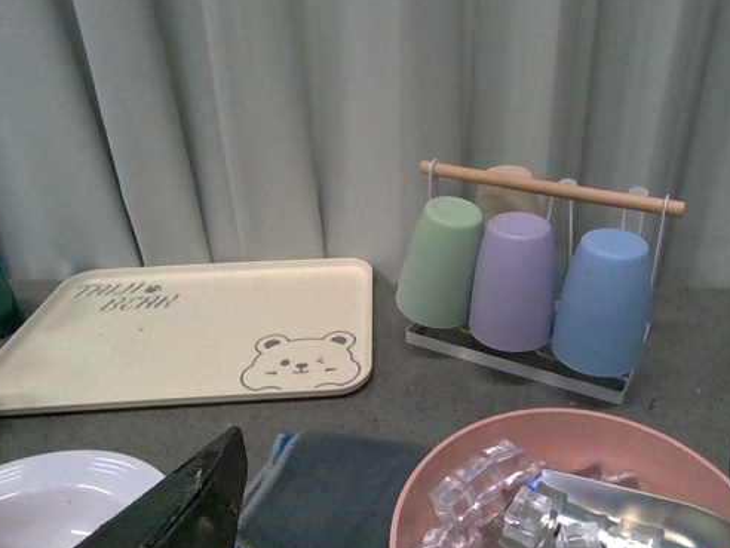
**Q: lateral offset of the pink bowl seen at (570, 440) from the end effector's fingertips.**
85 millimetres right, roughly.

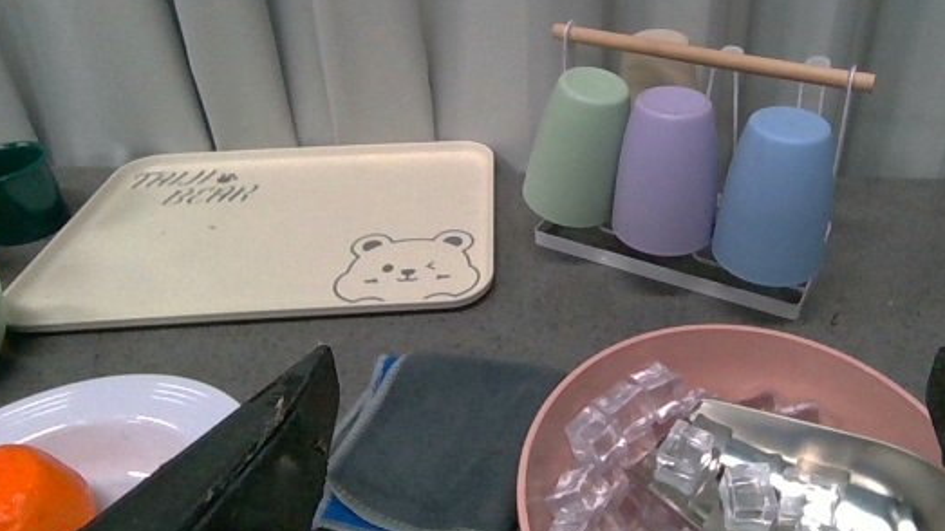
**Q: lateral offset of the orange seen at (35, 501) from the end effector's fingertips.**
267 millimetres left, roughly.

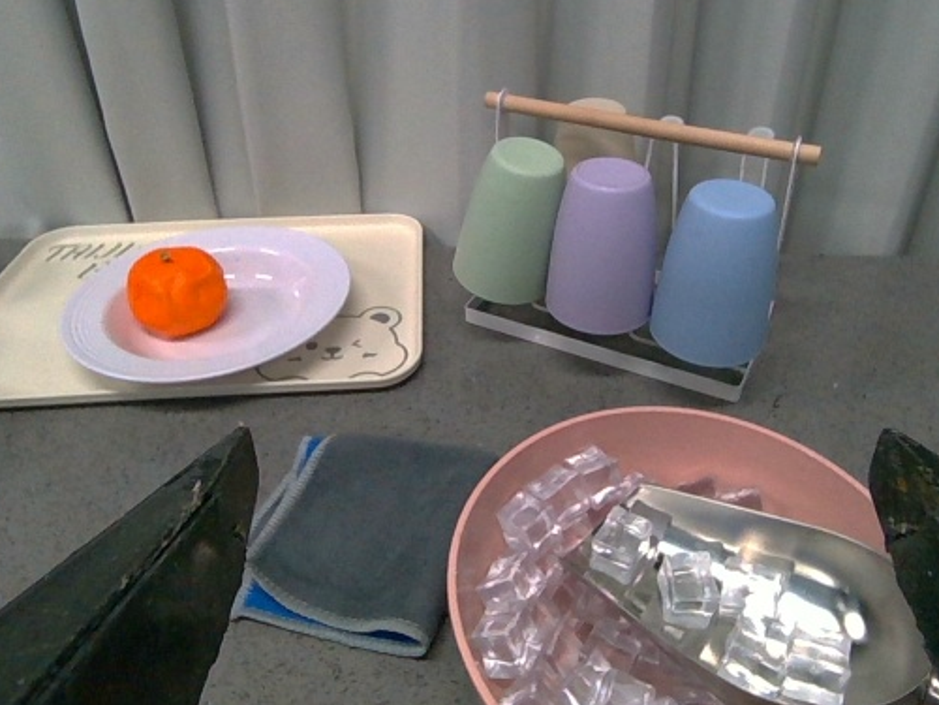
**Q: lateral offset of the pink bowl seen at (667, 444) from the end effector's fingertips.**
85 millimetres right, roughly.

